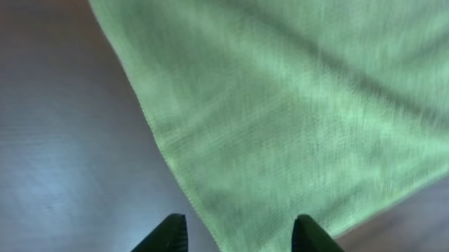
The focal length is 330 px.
**Question:** left or right of the jaws: the lime-green cloth near x=308, y=46
**Answer:** Right

**Question:** In gripper-forward terms, how far away is the lime-green cloth near x=308, y=46 from the tips?
**Answer:** 15.4 cm

**Question:** For the lime-green cloth near x=308, y=46, give the up-or-down offset from the gripper's boresight in the wrist image.
**Answer:** 1.7 cm up

